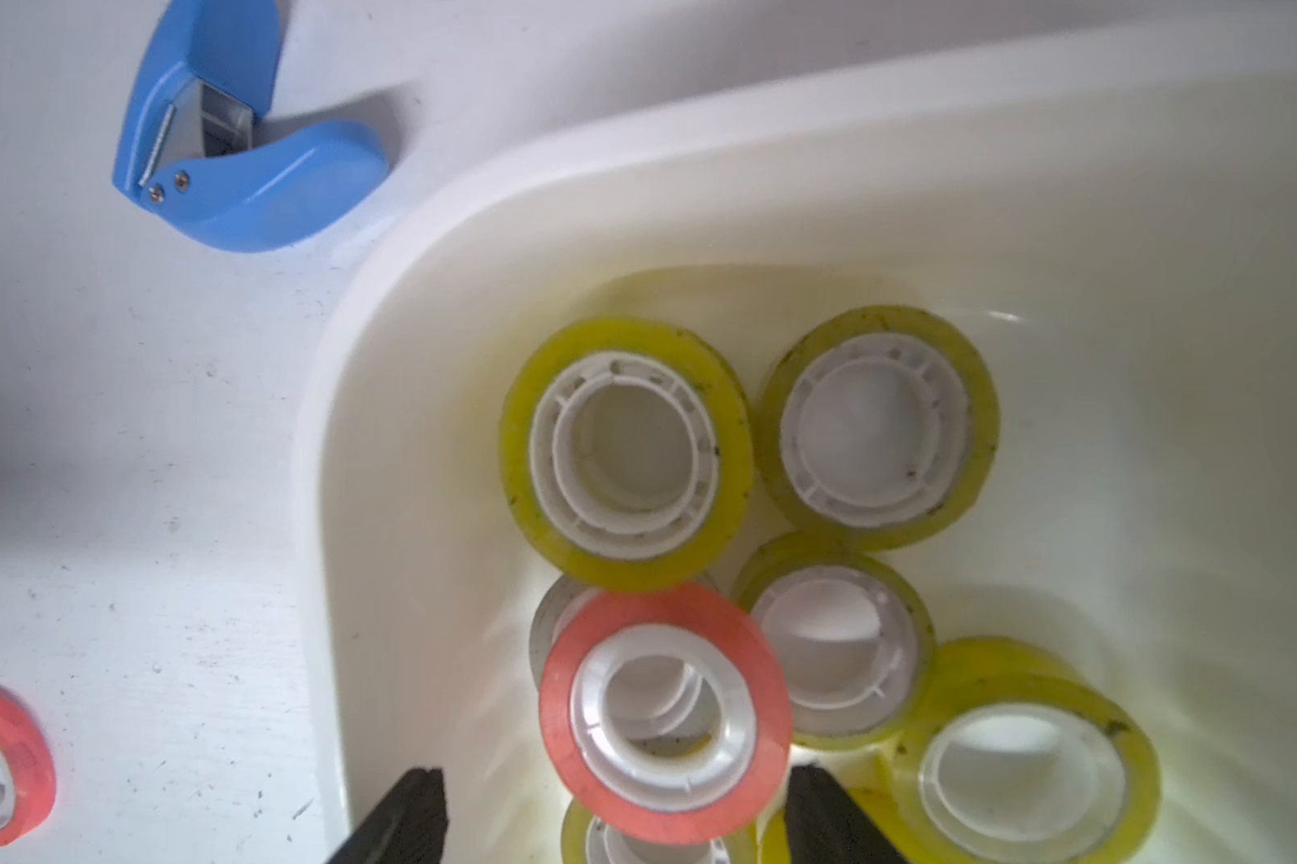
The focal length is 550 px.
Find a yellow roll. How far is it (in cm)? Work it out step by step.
Position in the image: (633, 537)
Edges: (500, 453), (753, 453)
Apparent size = 753 - 500 = 253 px
Physical size: about 4.7 cm
Depth = focal length * physical size / apparent size = 550 * 4.7 / 253 = 10.2 cm
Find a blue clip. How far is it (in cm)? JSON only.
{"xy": [242, 198], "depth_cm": 12.8}
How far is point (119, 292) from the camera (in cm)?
16.7
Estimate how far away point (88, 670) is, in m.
0.190
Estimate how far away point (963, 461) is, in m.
0.108
